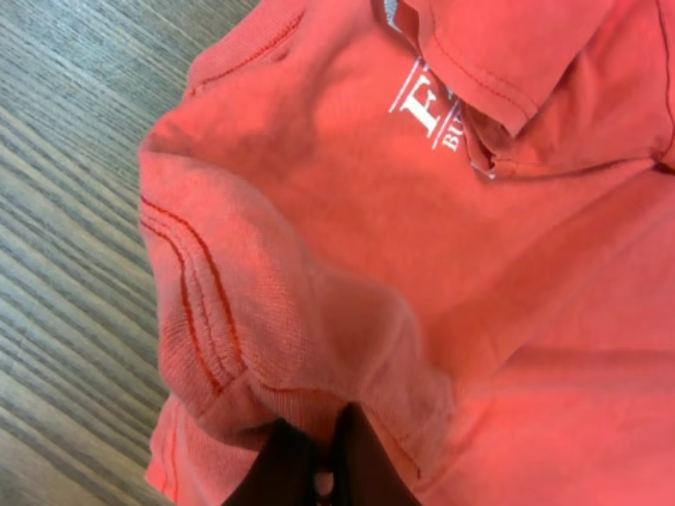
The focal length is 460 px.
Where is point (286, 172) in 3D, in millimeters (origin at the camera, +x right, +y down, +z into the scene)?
(-20, -31, 177)

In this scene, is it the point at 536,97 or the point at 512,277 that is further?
the point at 512,277

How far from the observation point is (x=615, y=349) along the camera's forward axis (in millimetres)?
212

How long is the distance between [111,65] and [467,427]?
0.211 meters

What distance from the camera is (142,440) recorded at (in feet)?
0.626

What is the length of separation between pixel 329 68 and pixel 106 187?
3.93 inches

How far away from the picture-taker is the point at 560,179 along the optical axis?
20.1 cm

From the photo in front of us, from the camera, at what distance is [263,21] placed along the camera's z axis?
0.174 metres

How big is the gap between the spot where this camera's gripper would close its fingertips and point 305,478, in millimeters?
29

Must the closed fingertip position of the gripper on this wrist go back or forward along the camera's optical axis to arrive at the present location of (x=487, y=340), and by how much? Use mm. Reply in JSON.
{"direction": "forward", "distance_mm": 101}

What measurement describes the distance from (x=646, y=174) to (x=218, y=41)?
197 millimetres

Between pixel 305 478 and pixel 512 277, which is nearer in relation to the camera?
pixel 305 478

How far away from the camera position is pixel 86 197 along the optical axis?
178 mm

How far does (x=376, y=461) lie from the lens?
2.57 inches

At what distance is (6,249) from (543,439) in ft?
0.792

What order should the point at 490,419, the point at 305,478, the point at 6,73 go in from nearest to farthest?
the point at 305,478 → the point at 6,73 → the point at 490,419

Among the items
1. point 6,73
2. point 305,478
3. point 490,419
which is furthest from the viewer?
point 490,419

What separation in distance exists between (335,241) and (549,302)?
3.82 inches

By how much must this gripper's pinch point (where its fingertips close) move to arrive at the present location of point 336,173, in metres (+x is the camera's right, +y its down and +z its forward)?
(0.003, -0.066, 0.087)

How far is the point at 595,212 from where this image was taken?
0.205 meters

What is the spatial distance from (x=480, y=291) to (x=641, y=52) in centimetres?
12.3

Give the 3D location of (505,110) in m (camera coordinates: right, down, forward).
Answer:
(0.064, -0.054, 0.173)

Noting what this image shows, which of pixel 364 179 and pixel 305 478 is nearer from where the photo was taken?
pixel 305 478

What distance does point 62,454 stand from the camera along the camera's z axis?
7.24 inches

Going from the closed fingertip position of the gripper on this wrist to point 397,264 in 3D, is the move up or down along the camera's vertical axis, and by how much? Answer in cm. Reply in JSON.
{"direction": "up", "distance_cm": 2.9}

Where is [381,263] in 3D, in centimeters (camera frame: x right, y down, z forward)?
(1.8, 0.4, 19.0)

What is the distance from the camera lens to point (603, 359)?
0.694 ft
